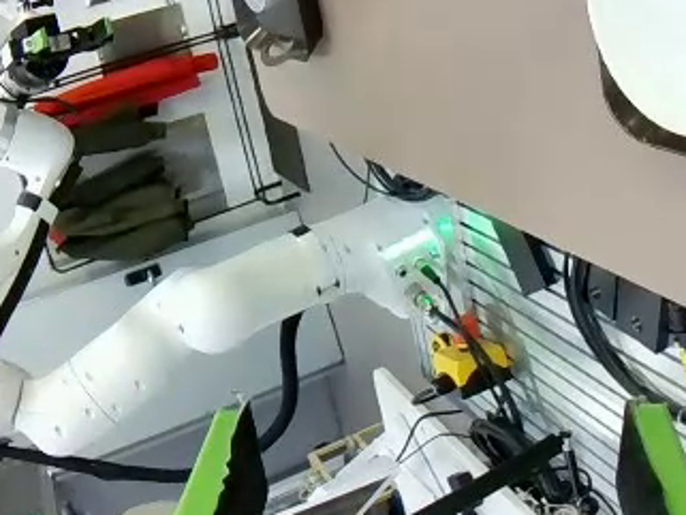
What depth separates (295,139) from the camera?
163.69 inches

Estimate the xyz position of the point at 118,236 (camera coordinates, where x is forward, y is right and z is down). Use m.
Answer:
(3.871, -1.153, -0.101)

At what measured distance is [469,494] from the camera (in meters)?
0.777

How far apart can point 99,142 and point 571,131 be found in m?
3.576

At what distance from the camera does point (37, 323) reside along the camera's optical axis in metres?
3.831

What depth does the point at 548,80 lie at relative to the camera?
1.607ft

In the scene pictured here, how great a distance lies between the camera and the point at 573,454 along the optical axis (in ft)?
3.074

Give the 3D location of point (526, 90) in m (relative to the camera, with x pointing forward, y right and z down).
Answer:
(0.518, 0.127, -0.115)

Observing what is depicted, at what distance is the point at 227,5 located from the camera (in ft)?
12.352

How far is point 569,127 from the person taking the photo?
1.603 feet

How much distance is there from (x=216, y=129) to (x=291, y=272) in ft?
10.449

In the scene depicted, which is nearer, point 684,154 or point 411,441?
point 684,154

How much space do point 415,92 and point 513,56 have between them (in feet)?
0.568

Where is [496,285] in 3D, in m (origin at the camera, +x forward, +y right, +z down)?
(0.984, 0.197, 0.037)

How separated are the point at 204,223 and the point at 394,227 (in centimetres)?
332.6

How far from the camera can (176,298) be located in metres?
0.987

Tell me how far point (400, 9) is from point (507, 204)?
20.1 cm

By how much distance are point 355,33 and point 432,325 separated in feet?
1.623

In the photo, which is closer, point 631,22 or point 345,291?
point 631,22

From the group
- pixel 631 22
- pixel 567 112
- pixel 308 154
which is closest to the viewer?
pixel 631 22

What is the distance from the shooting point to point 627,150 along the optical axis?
0.440 metres

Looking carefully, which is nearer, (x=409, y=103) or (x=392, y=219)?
(x=409, y=103)

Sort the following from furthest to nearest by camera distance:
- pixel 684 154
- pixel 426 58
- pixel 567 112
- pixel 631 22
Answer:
pixel 426 58, pixel 567 112, pixel 684 154, pixel 631 22
